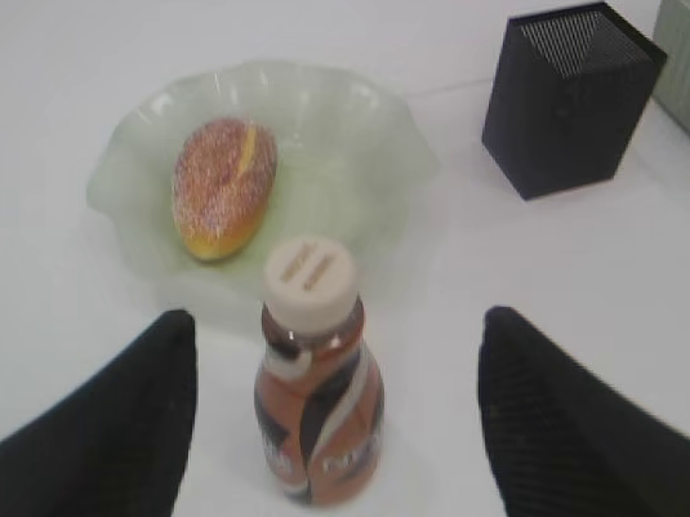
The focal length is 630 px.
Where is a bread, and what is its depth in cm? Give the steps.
Pixel: (226, 168)
Opposite edges: (203, 260), (238, 120)
Size in the image = √((238 - 203)² + (260 - 120)²) = 144 px
Physical size ≈ 9.5 cm
Depth = focal length × physical size / size in the image = 630 × 9.5 / 144 = 41.6 cm
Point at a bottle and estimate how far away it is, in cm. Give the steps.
Pixel: (320, 395)
Opposite edges: (259, 370), (378, 370)
Size in the image = 378 - 259 = 119 px
Physical size ≈ 4.8 cm
Depth = focal length × physical size / size in the image = 630 × 4.8 / 119 = 25.4 cm
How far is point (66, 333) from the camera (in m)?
0.38
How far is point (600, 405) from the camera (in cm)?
8.4
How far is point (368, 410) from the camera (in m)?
0.26
